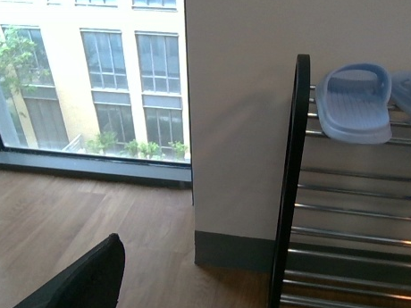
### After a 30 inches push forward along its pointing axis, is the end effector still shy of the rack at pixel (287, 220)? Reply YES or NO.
NO

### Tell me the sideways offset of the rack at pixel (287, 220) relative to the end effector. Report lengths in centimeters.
Should be 6.6 centimeters right.

